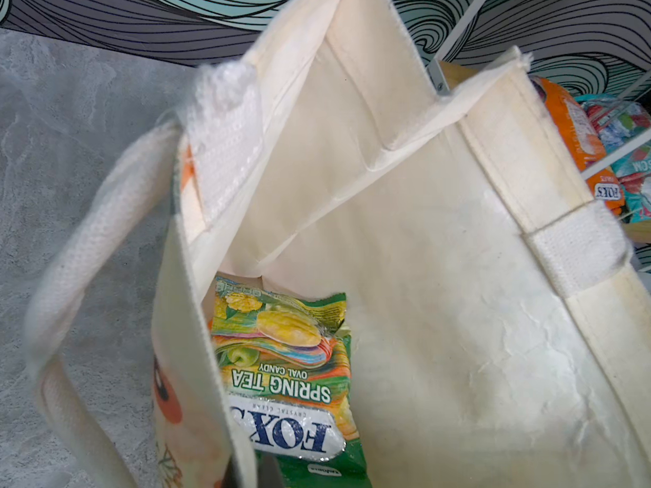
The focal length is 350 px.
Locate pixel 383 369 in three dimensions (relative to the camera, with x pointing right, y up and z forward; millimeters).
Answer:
(45, -99, 308)

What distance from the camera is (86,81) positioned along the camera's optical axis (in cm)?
41.7

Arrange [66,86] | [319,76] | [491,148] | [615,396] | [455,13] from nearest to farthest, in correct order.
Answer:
[319,76] → [491,148] → [615,396] → [66,86] → [455,13]

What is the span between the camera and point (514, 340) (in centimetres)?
24.2

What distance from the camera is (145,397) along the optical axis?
0.958ft

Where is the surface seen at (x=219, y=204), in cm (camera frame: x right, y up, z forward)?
(-3.0, 1.0, 9.6)

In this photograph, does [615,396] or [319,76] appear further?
[615,396]

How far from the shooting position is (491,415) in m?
0.259

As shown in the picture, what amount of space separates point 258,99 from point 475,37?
2.145ft

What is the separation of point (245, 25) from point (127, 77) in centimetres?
18.5

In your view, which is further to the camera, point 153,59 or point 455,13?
point 455,13

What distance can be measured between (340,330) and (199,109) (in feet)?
0.838

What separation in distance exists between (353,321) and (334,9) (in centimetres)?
23.4

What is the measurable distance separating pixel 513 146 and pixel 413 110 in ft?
0.220

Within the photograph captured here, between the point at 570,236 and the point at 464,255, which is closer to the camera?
the point at 570,236

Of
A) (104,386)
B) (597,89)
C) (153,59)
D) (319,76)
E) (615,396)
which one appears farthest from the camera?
(597,89)

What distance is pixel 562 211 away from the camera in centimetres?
20.3

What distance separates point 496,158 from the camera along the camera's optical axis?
0.200m

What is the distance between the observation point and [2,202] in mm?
305

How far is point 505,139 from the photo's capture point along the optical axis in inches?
7.69

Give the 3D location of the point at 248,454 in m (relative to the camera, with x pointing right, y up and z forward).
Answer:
(-0.016, -0.041, 0.070)

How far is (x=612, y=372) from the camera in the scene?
218 millimetres

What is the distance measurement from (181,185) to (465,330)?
22.7cm
